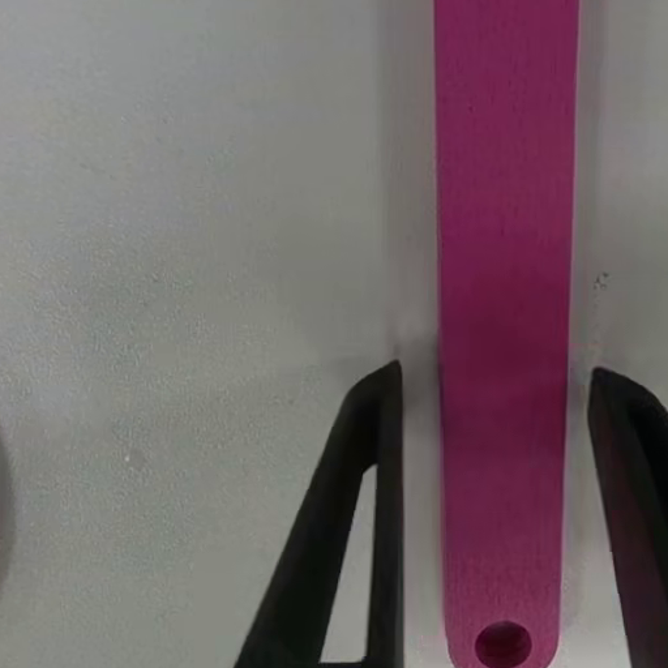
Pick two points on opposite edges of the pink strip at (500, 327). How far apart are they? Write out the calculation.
True size ≈ 1.7 cm
Opposite edges: (440, 327), (568, 327)
Size in the image = 568 - 440 = 128 px
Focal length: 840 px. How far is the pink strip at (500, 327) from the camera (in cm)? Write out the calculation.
Depth = focal length × true size / size in the image = 840 × 1.7 / 128 = 11.2 cm
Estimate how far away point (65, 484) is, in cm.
12.8
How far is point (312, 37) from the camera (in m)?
0.11
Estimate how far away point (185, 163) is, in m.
0.11
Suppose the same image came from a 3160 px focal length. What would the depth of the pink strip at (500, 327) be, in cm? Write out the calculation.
Depth = focal length × true size / size in the image = 3160 × 1.7 / 128 = 42.0 cm
